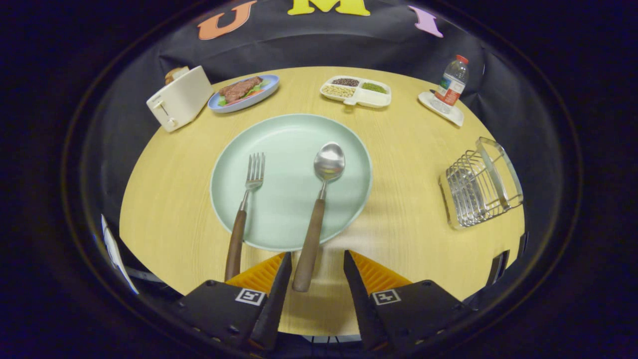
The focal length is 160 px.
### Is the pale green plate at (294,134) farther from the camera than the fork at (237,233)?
yes

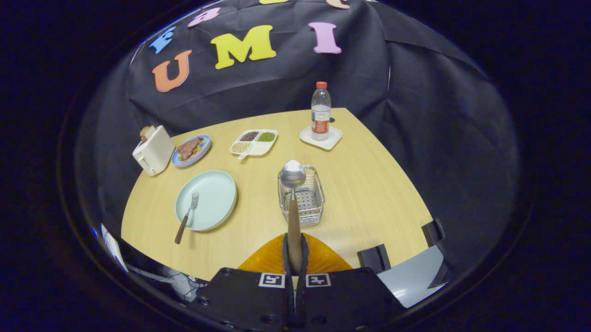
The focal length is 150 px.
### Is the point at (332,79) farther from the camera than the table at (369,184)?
yes

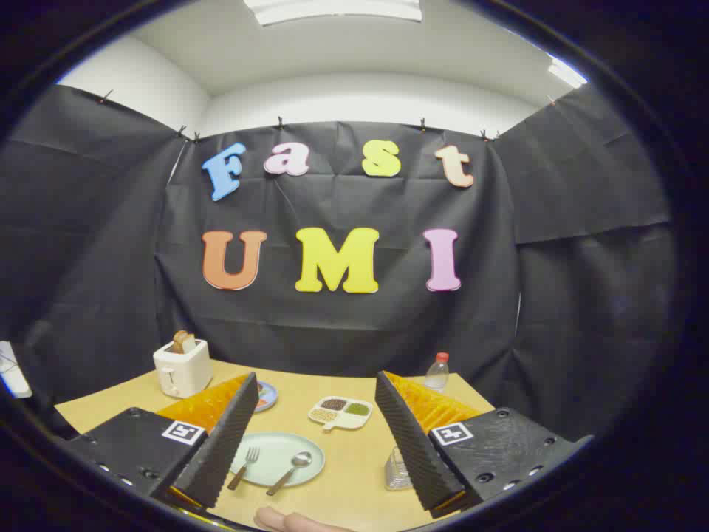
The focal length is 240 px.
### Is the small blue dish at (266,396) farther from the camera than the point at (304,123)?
no

